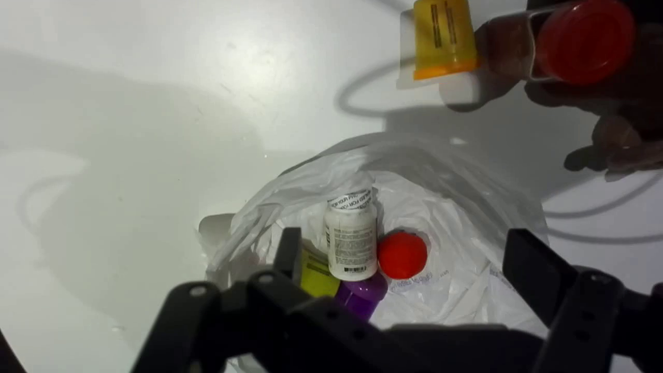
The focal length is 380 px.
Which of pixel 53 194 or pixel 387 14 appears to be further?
pixel 53 194

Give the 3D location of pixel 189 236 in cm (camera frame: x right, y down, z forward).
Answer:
(-14.8, 4.8, 39.0)

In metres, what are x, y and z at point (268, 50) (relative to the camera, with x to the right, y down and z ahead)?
(-0.054, -0.116, 0.317)

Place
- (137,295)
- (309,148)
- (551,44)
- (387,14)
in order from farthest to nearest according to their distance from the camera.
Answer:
1. (137,295)
2. (309,148)
3. (387,14)
4. (551,44)

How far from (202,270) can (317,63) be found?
0.805ft

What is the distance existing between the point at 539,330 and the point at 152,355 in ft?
1.16

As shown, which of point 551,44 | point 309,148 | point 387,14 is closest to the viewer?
point 551,44

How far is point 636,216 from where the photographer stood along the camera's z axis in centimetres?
35.3

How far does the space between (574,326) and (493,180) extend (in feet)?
0.76

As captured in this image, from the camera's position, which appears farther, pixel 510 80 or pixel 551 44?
pixel 510 80

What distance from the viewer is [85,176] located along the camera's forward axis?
372mm

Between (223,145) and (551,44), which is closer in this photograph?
(551,44)

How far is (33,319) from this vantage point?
447 mm

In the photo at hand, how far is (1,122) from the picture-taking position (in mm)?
357

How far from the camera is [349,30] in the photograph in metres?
0.31

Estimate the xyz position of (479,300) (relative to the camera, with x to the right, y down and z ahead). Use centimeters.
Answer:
(14.2, 10.8, 37.0)

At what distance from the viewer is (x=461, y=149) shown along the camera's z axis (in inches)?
13.23

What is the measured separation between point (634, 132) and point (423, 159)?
0.553ft

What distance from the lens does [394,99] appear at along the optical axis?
0.33 meters

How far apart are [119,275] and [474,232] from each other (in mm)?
372

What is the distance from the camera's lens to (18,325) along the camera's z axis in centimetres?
45.2

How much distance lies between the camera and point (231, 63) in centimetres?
32.3

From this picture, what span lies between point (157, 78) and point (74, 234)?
0.649ft
